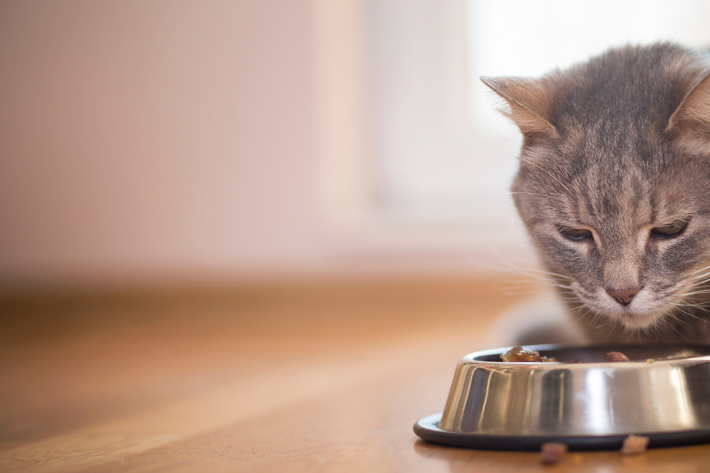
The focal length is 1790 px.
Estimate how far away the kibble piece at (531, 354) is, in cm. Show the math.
Edge pixels: (500, 357), (553, 357)
Actual size ~ 2.3 cm
Apparent size = 553 - 500 = 53 px
Distance from the camera = focal length * actual size / apparent size = 1790 * 2.3 / 53 = 77.7 cm
